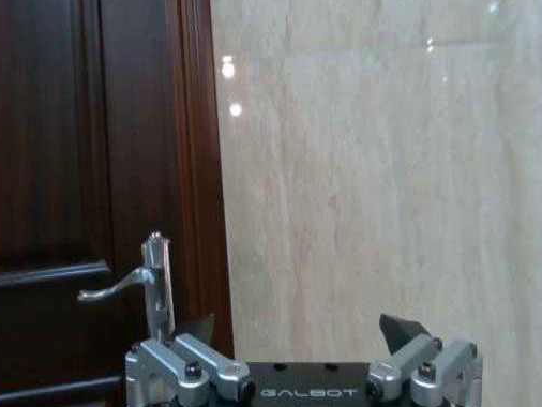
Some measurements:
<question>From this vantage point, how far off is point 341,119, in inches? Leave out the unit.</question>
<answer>17.9</answer>
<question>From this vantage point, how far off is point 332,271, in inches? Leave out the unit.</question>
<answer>17.7</answer>
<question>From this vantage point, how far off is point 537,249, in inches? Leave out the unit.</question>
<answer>18.4</answer>
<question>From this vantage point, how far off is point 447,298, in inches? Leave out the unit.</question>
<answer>18.0</answer>
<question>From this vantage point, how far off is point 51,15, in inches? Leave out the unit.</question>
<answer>21.1</answer>
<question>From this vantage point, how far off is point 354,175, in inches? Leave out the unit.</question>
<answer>17.9</answer>
